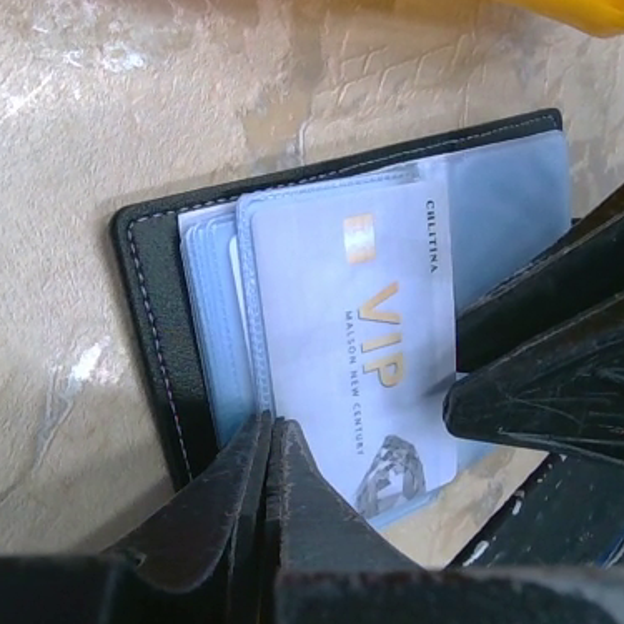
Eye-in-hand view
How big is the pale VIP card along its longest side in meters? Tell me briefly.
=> That's around 0.084 metres.
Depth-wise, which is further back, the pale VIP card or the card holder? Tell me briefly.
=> The pale VIP card is further away.
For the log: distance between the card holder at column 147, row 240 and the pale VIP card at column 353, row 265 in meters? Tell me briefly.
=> Best guess: 0.049 metres.
